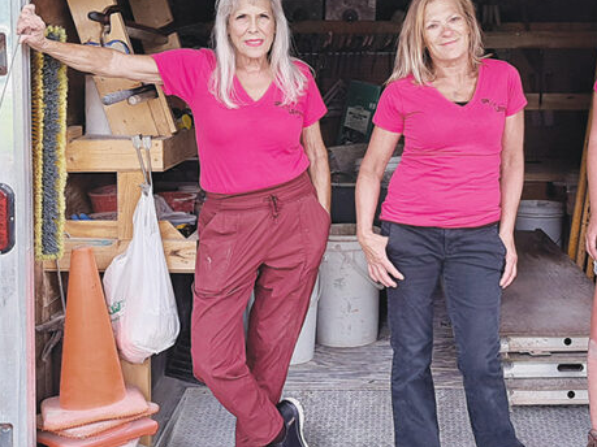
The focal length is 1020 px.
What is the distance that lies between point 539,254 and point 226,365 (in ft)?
8.94

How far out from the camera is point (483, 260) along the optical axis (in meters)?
3.42

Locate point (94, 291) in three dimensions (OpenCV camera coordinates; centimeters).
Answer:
(-72, 24, 379)

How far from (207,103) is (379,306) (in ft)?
7.86

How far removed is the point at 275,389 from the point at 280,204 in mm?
727

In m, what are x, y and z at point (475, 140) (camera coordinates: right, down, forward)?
(0.59, -0.28, 3.37)

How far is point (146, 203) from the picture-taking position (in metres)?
3.93

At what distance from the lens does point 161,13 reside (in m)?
5.10

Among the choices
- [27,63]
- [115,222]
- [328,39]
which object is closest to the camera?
[27,63]

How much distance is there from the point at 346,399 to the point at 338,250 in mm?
866

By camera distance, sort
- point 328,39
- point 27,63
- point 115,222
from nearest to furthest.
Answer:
1. point 27,63
2. point 115,222
3. point 328,39

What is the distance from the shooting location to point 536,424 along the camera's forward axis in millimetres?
4301

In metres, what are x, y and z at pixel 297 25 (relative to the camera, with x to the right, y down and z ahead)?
(0.00, -1.26, 6.53)

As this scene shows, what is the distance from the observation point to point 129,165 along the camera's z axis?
4.17m

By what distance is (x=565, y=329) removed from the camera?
14.5ft

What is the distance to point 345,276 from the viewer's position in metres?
5.27

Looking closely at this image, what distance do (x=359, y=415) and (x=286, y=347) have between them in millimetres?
875

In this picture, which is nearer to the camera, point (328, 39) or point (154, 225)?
point (154, 225)

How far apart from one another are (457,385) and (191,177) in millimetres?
1881

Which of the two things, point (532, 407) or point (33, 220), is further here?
point (532, 407)

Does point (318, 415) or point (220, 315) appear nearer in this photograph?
point (220, 315)

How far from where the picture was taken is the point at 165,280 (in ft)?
12.9

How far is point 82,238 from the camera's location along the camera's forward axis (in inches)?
162
